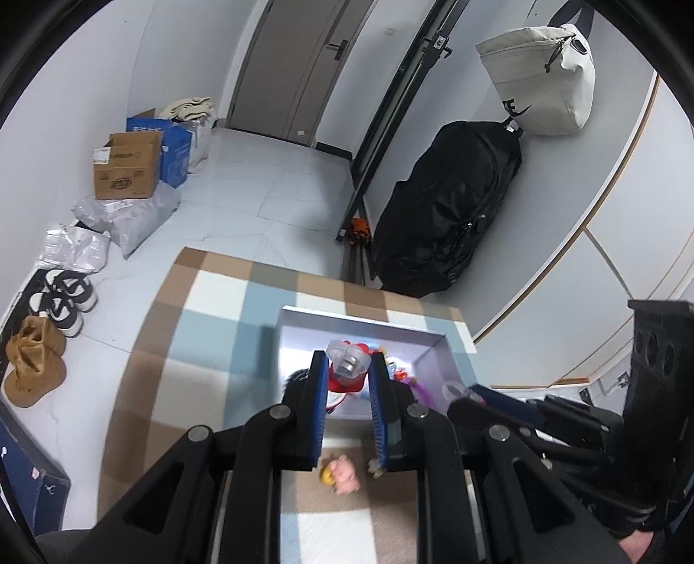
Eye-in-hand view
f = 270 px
For the spot at (292, 77) versus the spot at (435, 242), closer to the camera is the spot at (435, 242).
Relative to the camera, the spot at (357, 300) sits at a depth of 0.361 m.
The spot at (391, 70) has a depth from the camera of 1.644 m.
From the camera's viewpoint, the closer of the spot at (196, 328) and the spot at (530, 177) is the spot at (196, 328).
